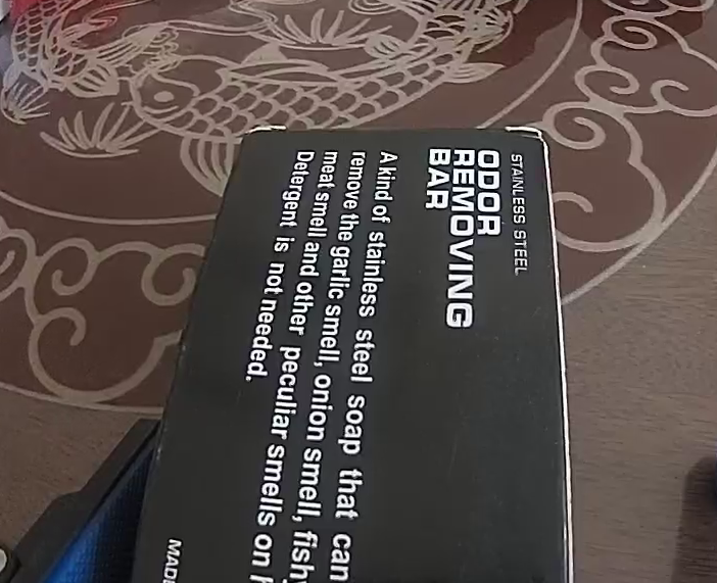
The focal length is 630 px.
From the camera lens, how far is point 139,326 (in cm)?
14.0

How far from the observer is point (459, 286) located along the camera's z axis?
0.314ft

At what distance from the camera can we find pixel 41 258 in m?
0.155

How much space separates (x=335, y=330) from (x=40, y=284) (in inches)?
3.88

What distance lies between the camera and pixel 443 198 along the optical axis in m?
0.105

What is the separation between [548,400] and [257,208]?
58 millimetres

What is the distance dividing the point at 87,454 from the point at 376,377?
0.247 ft

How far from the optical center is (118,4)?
0.728 feet

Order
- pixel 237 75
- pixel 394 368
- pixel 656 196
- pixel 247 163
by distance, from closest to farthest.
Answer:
pixel 394 368 < pixel 247 163 < pixel 656 196 < pixel 237 75

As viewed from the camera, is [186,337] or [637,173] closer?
[186,337]

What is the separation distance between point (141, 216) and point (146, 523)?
0.097 m

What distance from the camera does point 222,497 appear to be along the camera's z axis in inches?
3.22

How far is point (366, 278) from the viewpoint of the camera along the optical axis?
98mm

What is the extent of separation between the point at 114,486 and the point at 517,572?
6.1 centimetres

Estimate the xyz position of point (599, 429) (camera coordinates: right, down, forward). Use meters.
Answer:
(0.046, 0.028, 0.115)

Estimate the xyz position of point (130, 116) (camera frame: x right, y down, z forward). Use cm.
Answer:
(-7.2, -5.2, 18.1)

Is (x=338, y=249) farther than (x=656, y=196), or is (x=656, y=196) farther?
(x=656, y=196)

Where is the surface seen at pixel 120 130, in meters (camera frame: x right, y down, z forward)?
(-0.074, -0.048, 0.179)

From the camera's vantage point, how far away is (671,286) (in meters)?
0.130

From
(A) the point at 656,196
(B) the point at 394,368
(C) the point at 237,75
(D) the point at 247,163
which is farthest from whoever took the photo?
(C) the point at 237,75

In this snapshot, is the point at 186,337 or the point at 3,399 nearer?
the point at 186,337

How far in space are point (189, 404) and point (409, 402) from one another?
3.2cm

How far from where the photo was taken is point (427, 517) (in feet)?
0.255
